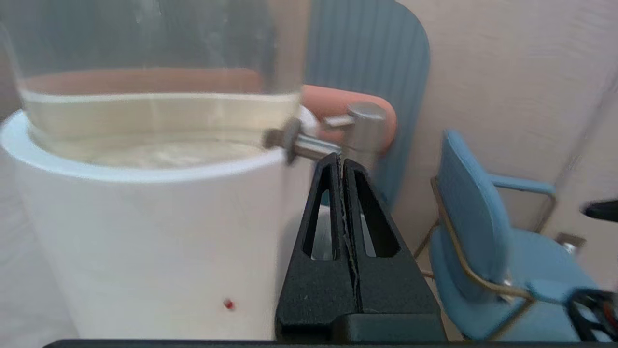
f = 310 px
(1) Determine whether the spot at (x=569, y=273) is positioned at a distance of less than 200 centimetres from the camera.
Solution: Yes
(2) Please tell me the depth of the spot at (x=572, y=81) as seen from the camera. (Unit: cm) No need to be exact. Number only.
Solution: 98
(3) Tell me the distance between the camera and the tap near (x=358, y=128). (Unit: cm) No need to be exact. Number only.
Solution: 22
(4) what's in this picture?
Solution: A wrist-camera view of a black gripper in front of a white container with a clear upper section and a metal tap-like fitting, with blue seating behind.
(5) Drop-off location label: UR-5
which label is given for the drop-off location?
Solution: The drop-off location label is UR-5.
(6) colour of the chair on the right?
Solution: Blue
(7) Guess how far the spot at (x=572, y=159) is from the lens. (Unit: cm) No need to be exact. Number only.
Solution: 108
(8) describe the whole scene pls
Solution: A black two-fingered gripper points into the scene from the bottom edge, next to a large white round container with a clear upper part. A metal fitting sticks out beside the container. Behind it are a padded seat back with vertical ribbing and a chair with armrests, against a pale wall.
